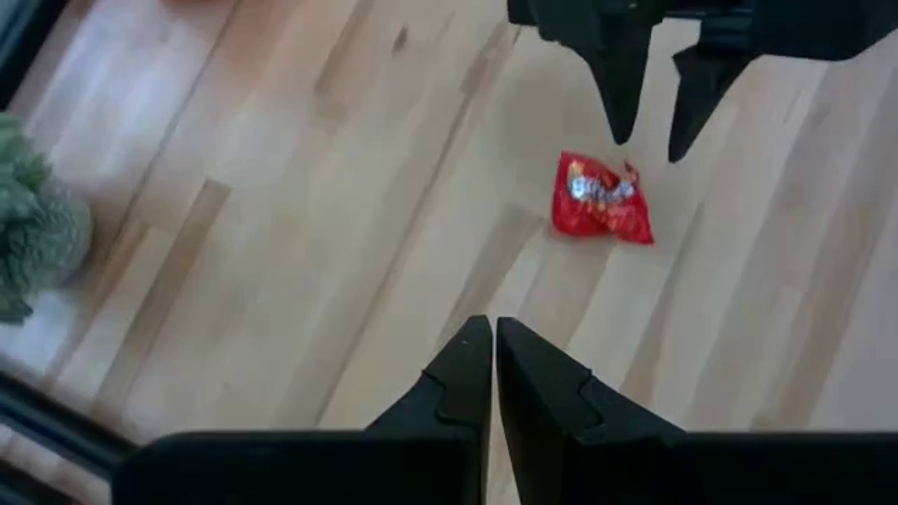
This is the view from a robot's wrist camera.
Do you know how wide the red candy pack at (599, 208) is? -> 64 millimetres
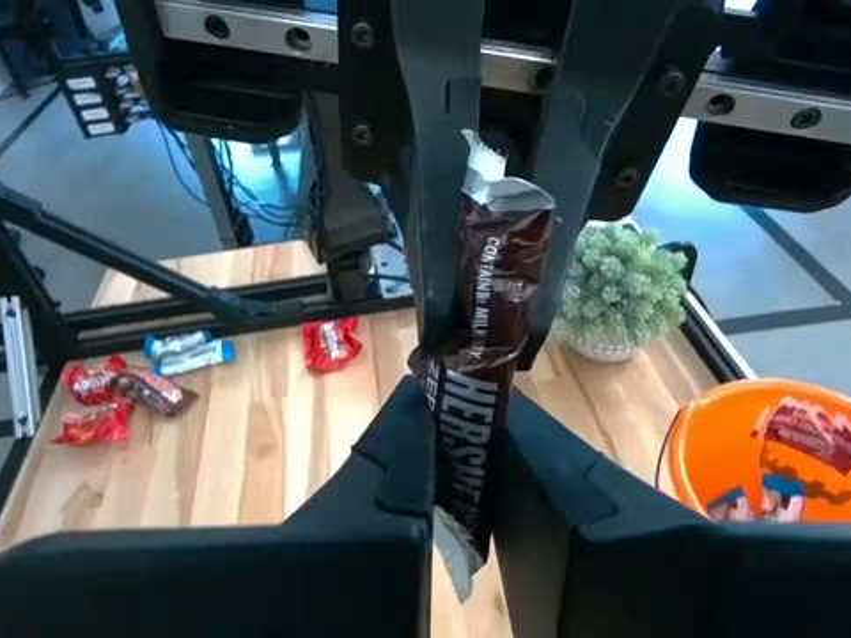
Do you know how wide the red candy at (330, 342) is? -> 62 millimetres
